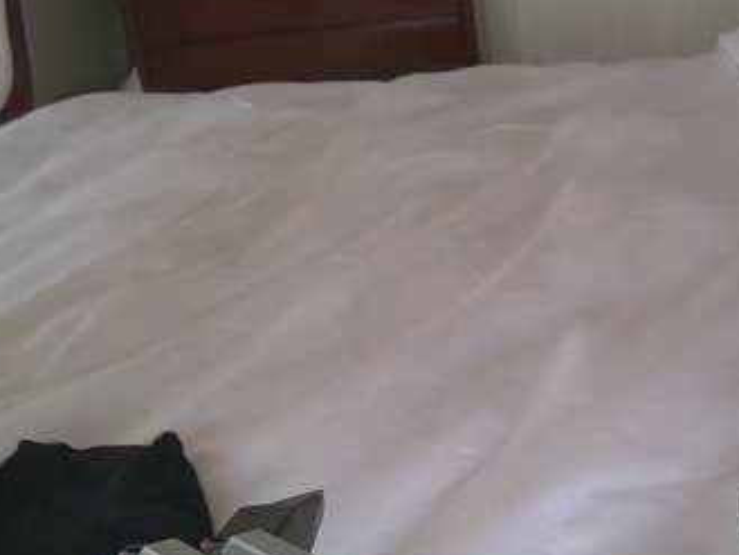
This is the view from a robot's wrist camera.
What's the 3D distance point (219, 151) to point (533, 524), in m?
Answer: Approximately 0.779 m.
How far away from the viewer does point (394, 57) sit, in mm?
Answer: Approximately 2918 mm.
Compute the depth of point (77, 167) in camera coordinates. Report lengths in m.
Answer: Approximately 1.179 m.
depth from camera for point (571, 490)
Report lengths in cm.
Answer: Approximately 45.0 cm.
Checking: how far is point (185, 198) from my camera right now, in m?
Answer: Approximately 0.976 m.
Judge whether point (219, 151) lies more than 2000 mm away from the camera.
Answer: No.
